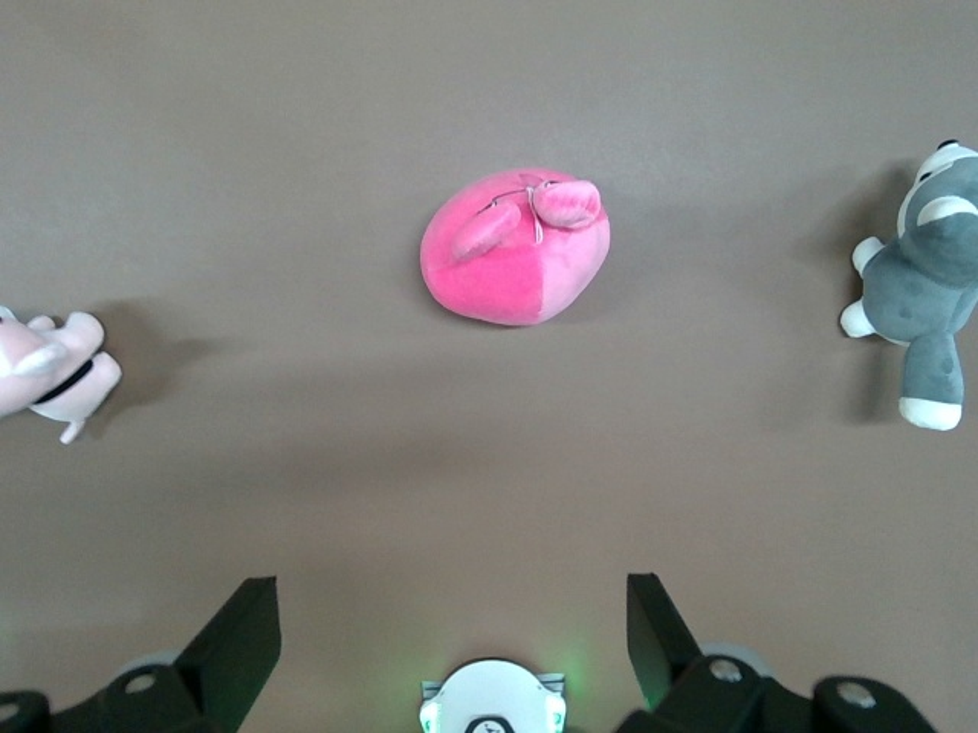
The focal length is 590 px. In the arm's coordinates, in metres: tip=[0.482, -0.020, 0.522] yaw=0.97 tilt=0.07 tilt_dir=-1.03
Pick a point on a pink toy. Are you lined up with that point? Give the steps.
Pink toy: pixel (515, 248)
Going straight down, the gripper lands at: (491, 339)
Gap right in the image ≈ 0.025 m
Gap up in the image ≈ 0.100 m
Image right, in the arm's axes = (cos(yaw), sin(yaw)) = (cos(0.97), sin(0.97)) = (0.565, 0.825)
Image up, in the arm's axes = (-sin(yaw), cos(yaw)) = (-0.825, 0.565)
Move = gap right × image right + gap up × image up = 0.025 × (0.565, 0.825) + 0.100 × (-0.825, 0.565) = (-0.068, 0.077) m
Goal = tip + move = (0.482, -0.020) + (-0.068, 0.077) = (0.414, 0.057) m
Length of the move = √((-0.068)² + 0.077²) = 0.103 m
Lined up (within 0.02 m)? 0.103 ≥ 0.02, so no
